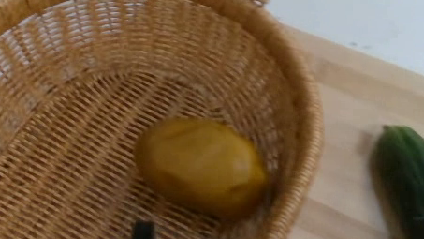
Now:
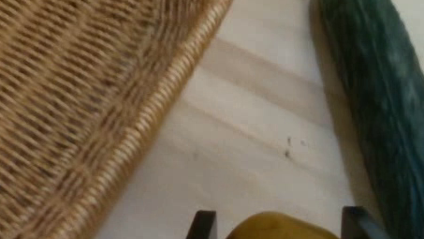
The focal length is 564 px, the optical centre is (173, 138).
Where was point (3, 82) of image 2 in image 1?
[119, 236]
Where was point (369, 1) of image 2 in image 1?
[423, 166]
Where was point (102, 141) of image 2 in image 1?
out of view
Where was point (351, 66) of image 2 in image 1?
[413, 222]
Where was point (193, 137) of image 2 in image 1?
out of view
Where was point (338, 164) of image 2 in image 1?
out of view
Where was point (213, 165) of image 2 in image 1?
out of view
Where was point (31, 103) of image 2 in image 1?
out of view
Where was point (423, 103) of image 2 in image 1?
out of view
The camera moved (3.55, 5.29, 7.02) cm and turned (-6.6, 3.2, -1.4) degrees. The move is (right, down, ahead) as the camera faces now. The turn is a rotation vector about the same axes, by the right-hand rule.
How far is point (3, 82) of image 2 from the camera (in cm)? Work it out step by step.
Same point in image 1: (119, 236)
Lens distortion: small
Corrected for the turn = (119, 236) rotated by (6.6, -3.2, 1.4) degrees = (86, 169)
Shift in y = 169 - 82 = 87 px
Pixels from centre = 169 - 138 = 31 px
Depth = (focal length × move down - pixels from centre × move ahead) / shift = (564 × 5.29 - 31 × 7.02) / 87 = (2983.56 - 217.62) / 87 = 2765.94 / 87 = 31.8 cm
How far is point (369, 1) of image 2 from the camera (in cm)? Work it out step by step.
Same point in image 1: (423, 166)
Lens distortion: small
Corrected for the turn = (423, 166) rotated by (6.6, -3.2, 1.4) degrees = (386, 107)
Shift in y = 107 - 1 = 106 px
Pixels from centre = 107 - 138 = -31 px
Depth = (focal length × move down - pixels from centre × move ahead) / shift = (564 × 5.29 - (-31) × 7.02) / 106 = (2983.56 - (-217.62)) / 106 = 3201.18 / 106 = 30.2 cm
